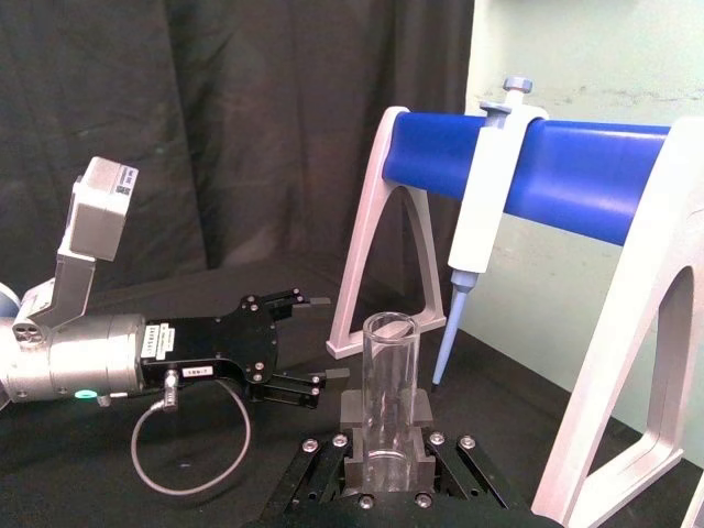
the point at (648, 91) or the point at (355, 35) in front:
The point at (648, 91).
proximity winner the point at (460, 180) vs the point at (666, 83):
The point at (460, 180).
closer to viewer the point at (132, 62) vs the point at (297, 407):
The point at (297, 407).
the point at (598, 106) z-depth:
633 mm.
